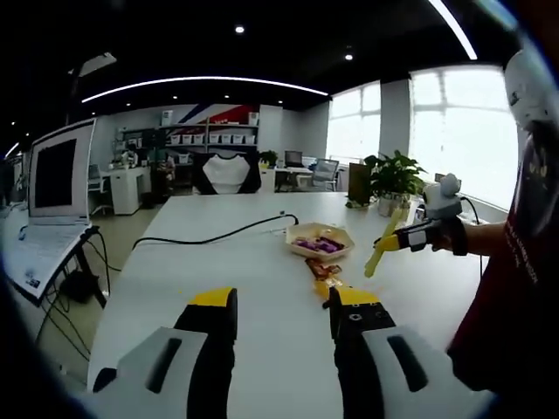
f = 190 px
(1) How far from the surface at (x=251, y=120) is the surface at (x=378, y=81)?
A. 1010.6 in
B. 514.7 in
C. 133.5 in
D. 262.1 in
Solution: C.
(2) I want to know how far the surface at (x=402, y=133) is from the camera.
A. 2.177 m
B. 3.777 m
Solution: A.
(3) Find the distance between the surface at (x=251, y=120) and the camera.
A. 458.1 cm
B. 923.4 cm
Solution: A.
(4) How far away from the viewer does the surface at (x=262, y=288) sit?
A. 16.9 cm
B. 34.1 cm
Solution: B.
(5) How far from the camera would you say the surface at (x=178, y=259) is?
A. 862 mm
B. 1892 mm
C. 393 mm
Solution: C.
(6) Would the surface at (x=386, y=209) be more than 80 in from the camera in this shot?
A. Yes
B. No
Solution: B.
